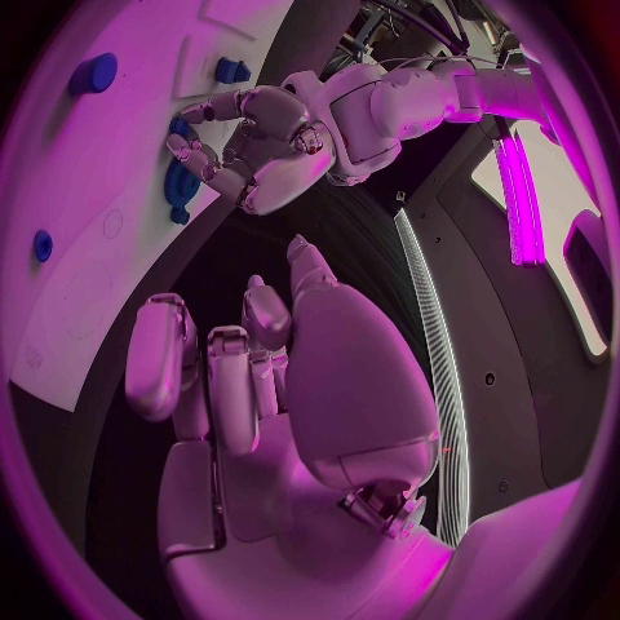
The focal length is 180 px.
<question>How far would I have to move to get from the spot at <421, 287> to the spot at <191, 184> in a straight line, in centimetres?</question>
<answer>About 228.3 cm, straight-line.</answer>
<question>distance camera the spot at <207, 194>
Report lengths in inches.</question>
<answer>It's roughly 9.8 in from the lens.</answer>
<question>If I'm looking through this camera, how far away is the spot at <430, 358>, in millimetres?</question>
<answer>1435 mm from the camera.</answer>
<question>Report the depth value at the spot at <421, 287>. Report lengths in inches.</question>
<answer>The depth is 72.5 in.</answer>
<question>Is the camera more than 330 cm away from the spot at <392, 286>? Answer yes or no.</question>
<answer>no</answer>
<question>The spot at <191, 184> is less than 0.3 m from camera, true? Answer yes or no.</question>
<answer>yes</answer>
